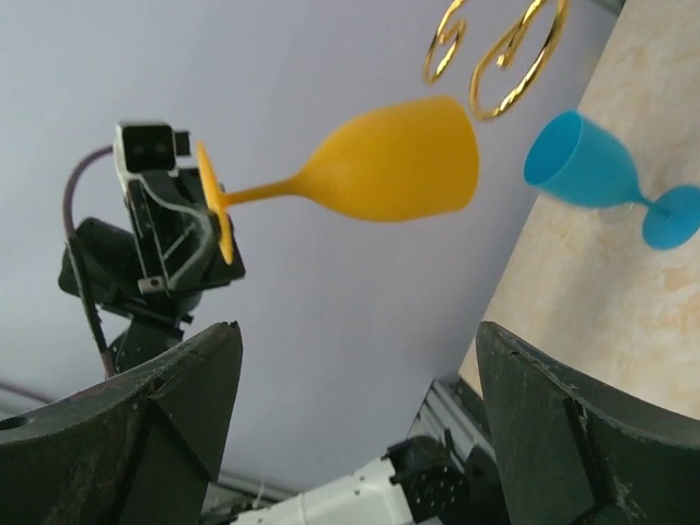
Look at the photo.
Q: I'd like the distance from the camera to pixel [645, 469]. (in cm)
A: Around 5.8 cm
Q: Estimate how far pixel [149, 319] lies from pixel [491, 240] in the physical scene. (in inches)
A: Around 23.5 in
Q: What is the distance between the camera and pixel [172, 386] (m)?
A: Around 0.096 m
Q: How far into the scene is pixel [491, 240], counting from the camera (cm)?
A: Around 83.6 cm
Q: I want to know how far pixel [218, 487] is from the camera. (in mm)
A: Around 820 mm
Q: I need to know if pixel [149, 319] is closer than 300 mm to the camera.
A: Nope
